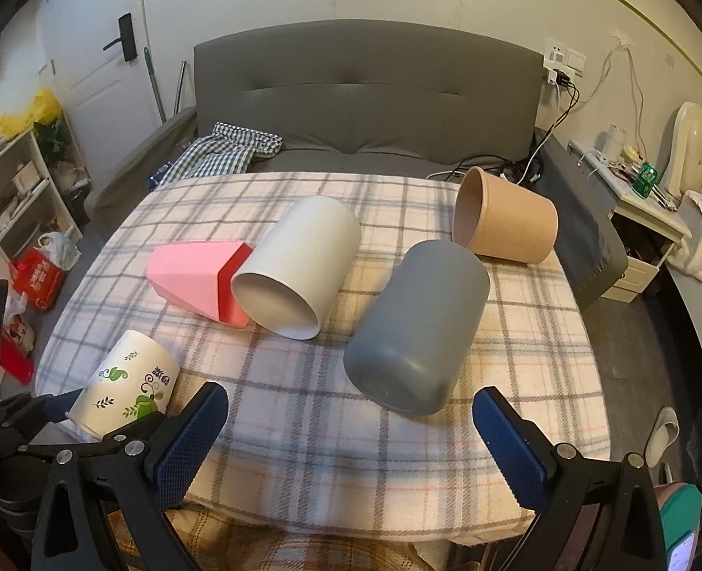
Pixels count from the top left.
(1) Give me the depth of pixel (432, 342). Answer in a sentence.
Solution: The camera is separated from pixel (432, 342) by 5.8 inches.
(2) How much is the distance from pixel (432, 342) to pixel (497, 509)? Answer in a sentence.
Solution: The vector from pixel (432, 342) to pixel (497, 509) has a length of 5.0 inches.
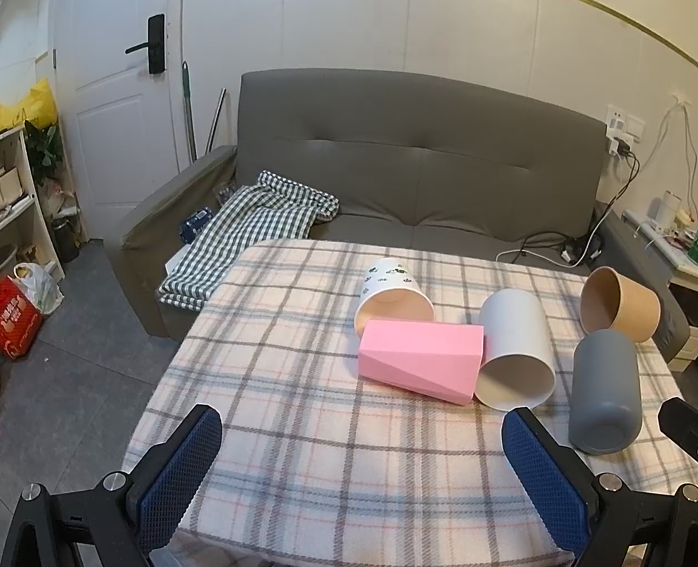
(3) Give me the depth of pixel (597, 227). Answer in a sentence.
Solution: The camera is separated from pixel (597, 227) by 33.2 inches.
(4) How much is the distance from pixel (125, 155) to pixel (234, 319)? Answer in a sentence.
Solution: The vector from pixel (125, 155) to pixel (234, 319) has a length of 54.6 inches.
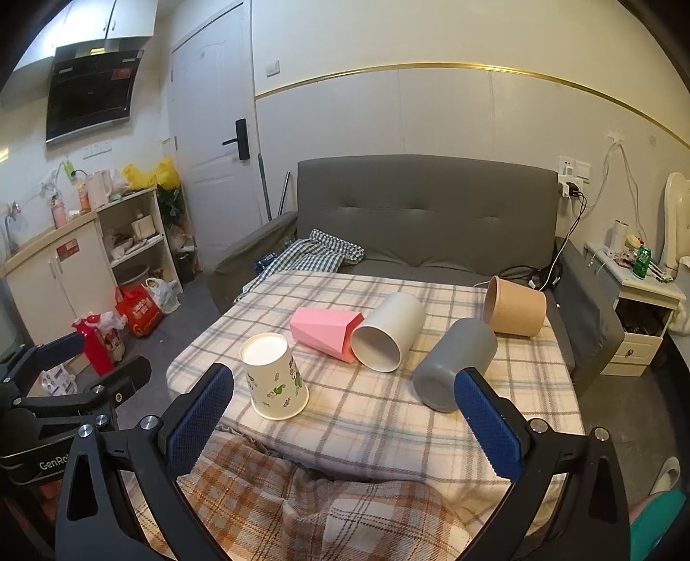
(5) Give me the depth of pixel (531, 354). Answer in a sentence.
Solution: The camera is separated from pixel (531, 354) by 12.3 inches.
(6) How much is the distance from pixel (531, 354) to pixel (406, 343)? Answer in a sentence.
Solution: The vector from pixel (531, 354) to pixel (406, 343) has a length of 8.0 inches.
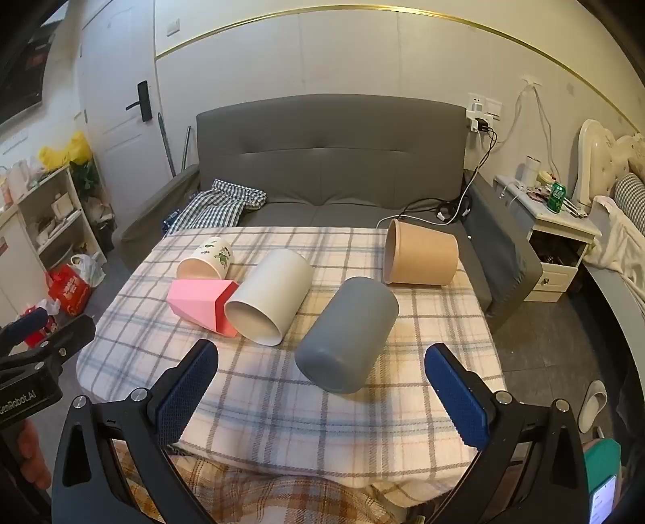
(7) Give me the depth of pixel (286, 372). Answer in a sentence.
Solution: The camera is separated from pixel (286, 372) by 9.5 inches.
(8) How much is the distance from pixel (286, 372) to pixel (371, 175)? Answer in a sentence.
Solution: The vector from pixel (286, 372) to pixel (371, 175) has a length of 32.6 inches.
